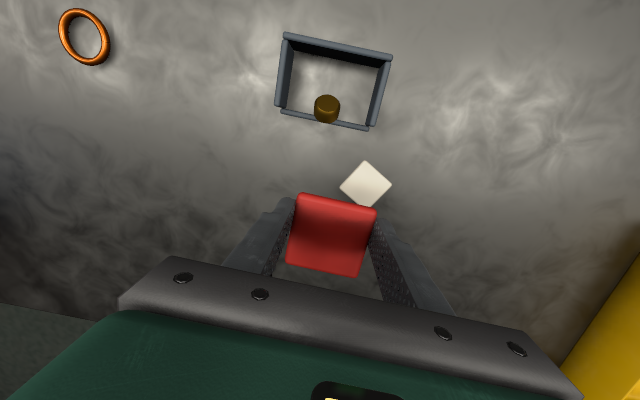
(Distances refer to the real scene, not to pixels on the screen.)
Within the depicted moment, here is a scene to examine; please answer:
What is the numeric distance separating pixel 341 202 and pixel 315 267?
56 mm

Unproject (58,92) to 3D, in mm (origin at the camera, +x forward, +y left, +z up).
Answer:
(370, 395, 163)

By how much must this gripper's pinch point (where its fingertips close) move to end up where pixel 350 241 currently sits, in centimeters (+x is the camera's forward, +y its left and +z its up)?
(-0.3, -1.3, -1.4)

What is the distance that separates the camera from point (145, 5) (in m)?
0.329

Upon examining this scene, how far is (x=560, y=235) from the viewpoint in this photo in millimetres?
398

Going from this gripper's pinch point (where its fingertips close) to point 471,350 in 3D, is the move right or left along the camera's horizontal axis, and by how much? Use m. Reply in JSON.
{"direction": "right", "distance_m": 0.029}

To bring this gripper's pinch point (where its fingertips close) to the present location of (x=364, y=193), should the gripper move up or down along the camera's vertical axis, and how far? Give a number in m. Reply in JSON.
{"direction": "up", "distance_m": 0.027}

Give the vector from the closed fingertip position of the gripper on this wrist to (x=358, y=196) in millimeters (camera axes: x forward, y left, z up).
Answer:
(200, -51, 22)

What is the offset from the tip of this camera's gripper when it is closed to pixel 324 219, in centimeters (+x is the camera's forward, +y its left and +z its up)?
(-0.7, 0.6, 0.3)

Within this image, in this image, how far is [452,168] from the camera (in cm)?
37.4

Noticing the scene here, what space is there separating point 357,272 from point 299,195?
7.6 centimetres

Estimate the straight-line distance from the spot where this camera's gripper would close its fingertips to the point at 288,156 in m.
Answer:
0.222

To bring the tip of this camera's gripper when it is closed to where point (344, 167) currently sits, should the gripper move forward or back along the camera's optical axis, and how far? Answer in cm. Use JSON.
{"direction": "forward", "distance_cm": 19.8}

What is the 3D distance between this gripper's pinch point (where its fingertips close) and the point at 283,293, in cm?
11.9

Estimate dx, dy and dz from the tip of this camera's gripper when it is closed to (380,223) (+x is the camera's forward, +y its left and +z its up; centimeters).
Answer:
(-1.5, -3.3, 0.1)

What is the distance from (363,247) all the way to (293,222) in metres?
0.056

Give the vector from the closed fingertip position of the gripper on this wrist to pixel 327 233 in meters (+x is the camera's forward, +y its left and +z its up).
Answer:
(-0.004, 0.004, -0.008)

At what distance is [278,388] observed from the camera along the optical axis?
0.043 metres

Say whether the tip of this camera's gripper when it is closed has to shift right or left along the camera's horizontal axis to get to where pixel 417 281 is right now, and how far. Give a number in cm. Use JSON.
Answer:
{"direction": "right", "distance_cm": 3.3}

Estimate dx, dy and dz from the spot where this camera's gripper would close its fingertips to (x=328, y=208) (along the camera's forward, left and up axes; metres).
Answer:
(-0.010, 0.003, 0.011)
